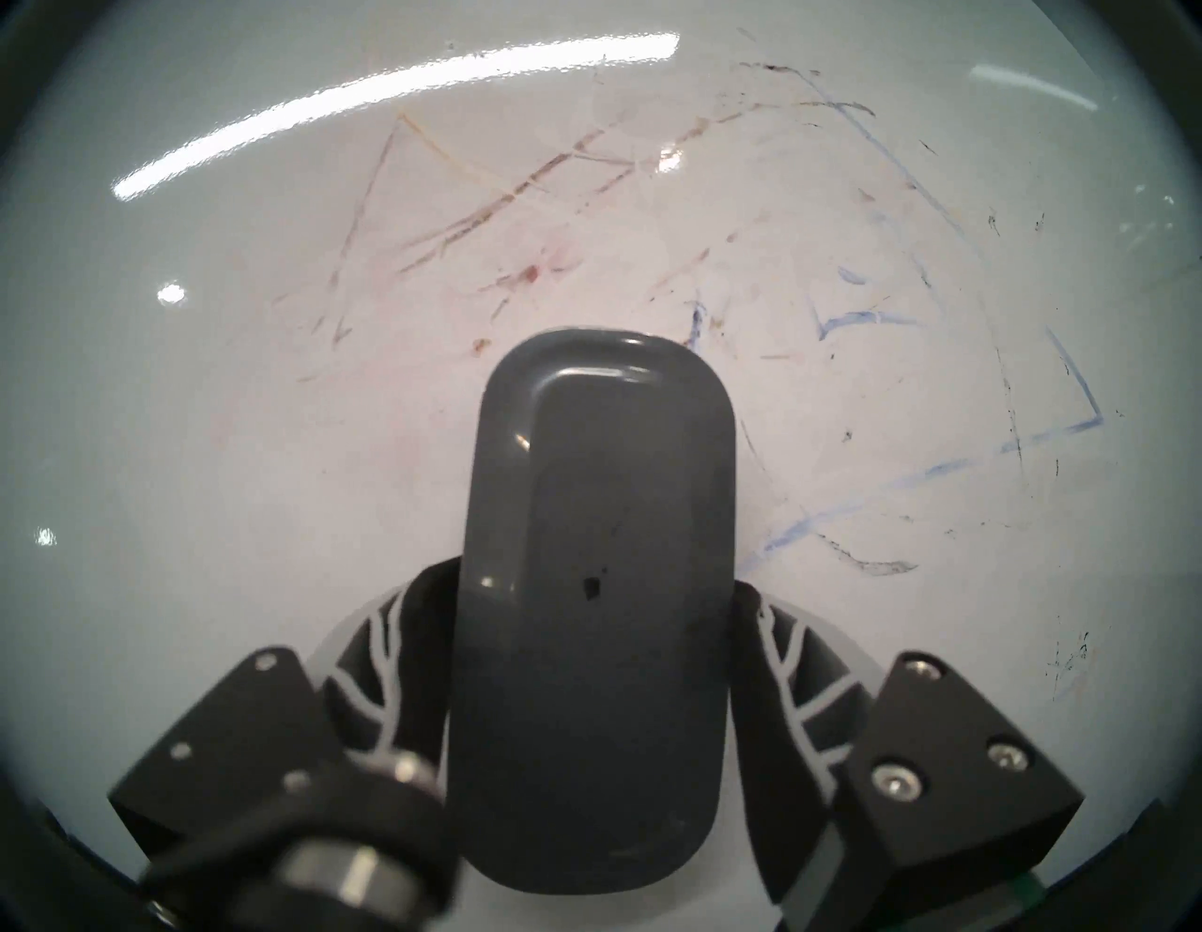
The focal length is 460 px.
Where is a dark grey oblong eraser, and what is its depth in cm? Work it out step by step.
Location: (598, 548)
Endpoints: (458, 605), (726, 620)
Size in the image = sqrt((726 - 458)^2 + (620 - 605)^2) = 268 px
Physical size ≈ 5.7 cm
Distance from the camera = focal length * physical size / size in the image = 460 * 5.7 / 268 = 9.8 cm
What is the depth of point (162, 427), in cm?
10.3
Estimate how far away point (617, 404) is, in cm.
10.0
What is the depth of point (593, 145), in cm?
13.5
